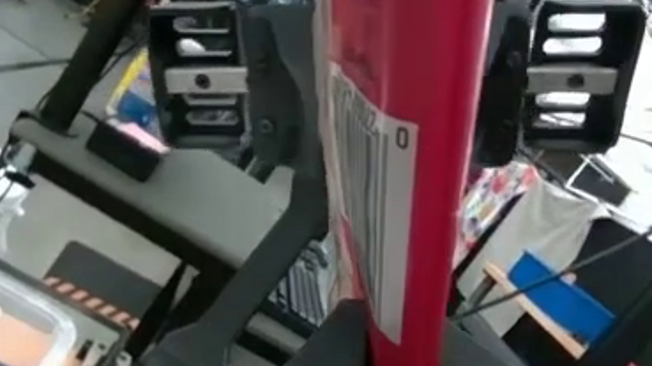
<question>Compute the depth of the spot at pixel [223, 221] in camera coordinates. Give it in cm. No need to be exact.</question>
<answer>Approximately 99 cm</answer>
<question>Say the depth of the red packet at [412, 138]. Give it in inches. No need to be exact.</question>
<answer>Approximately 3 in</answer>
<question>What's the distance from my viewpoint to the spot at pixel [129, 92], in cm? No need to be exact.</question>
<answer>Approximately 112 cm</answer>
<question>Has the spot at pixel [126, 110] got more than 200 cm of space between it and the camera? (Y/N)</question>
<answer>N</answer>
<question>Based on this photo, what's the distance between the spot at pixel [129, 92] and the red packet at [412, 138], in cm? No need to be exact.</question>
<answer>Approximately 113 cm</answer>
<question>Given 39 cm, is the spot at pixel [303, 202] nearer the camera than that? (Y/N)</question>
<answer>N</answer>
